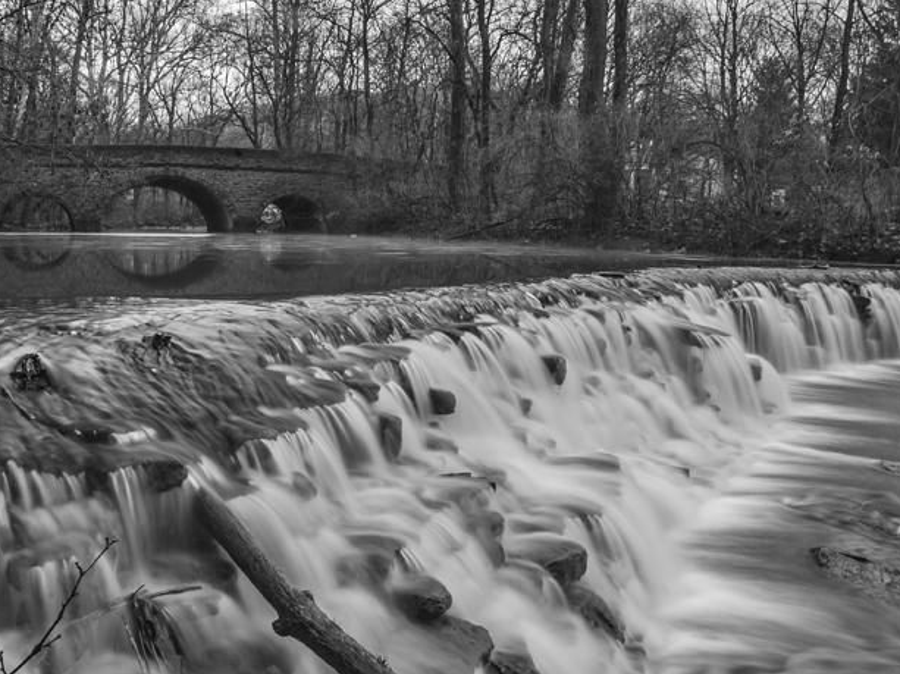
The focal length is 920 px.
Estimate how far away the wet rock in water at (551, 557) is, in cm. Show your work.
Endpoints: (506, 539), (585, 575)
Actual size ~ 40.3 cm
Apparent size = sqrt((585 - 506)**2 + (575 - 539)**2) = 87 px
Distance = focal length * actual size / apparent size = 920 * 40.3 / 87 = 426.2 cm
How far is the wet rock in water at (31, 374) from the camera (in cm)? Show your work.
Endpoints: (9, 374), (52, 374)
Actual size ~ 20.9 cm
Apparent size = 52 - 9 = 43 px
Distance = focal length * actual size / apparent size = 920 * 20.9 / 43 = 447.2 cm
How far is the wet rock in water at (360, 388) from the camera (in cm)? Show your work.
Endpoints: (346, 378), (377, 400)
Actual size ~ 22.5 cm
Apparent size = sqrt((377 - 346)**2 + (400 - 378)**2) = 38 px
Distance = focal length * actual size / apparent size = 920 * 22.5 / 38 = 544.7 cm
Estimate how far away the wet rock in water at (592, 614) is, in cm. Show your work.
Endpoints: (563, 586), (626, 640)
Actual size ~ 35.9 cm
Apparent size = sqrt((626 - 563)**2 + (640 - 586)**2) = 83 px
Distance = focal length * actual size / apparent size = 920 * 35.9 / 83 = 397.9 cm
